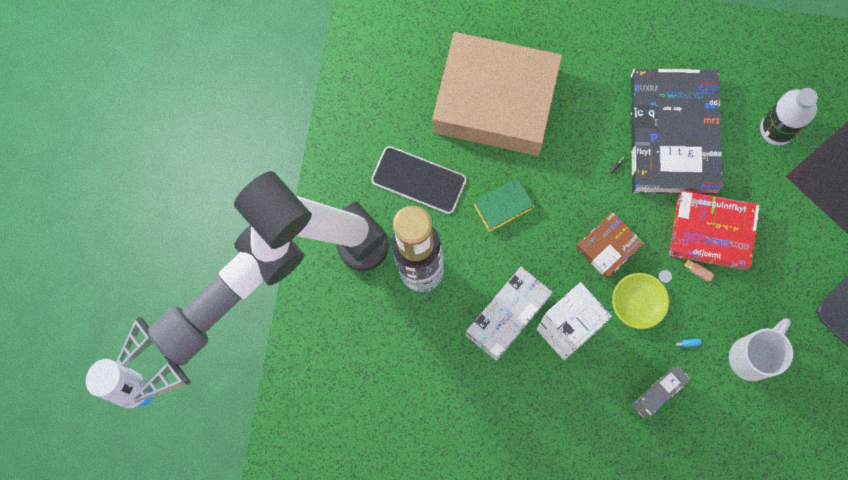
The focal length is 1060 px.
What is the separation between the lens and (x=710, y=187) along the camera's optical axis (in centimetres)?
178.2

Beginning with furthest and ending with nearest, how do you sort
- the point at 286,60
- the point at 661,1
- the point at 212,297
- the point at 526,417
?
the point at 286,60
the point at 661,1
the point at 526,417
the point at 212,297

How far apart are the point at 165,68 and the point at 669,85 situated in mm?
1267

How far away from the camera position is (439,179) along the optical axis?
1825 mm

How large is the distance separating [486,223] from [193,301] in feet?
1.84

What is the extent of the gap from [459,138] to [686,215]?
1.337 feet

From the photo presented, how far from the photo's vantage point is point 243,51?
253.6cm

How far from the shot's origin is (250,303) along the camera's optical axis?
7.891ft

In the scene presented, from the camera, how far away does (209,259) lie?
7.971 feet

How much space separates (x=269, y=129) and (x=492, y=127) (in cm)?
86.7

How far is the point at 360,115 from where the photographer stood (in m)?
1.86

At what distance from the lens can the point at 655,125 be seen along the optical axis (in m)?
1.81

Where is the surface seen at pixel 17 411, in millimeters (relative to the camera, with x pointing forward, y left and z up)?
(2367, 908, -383)

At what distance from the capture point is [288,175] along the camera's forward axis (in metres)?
2.47

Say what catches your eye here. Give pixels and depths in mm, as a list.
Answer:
- bowl [640,300]: 1775 mm

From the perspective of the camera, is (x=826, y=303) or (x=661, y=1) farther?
(x=661, y=1)

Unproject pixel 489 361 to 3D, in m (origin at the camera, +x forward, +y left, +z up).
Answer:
(1.764, -0.109, -0.202)

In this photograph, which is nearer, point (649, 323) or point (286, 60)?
point (649, 323)
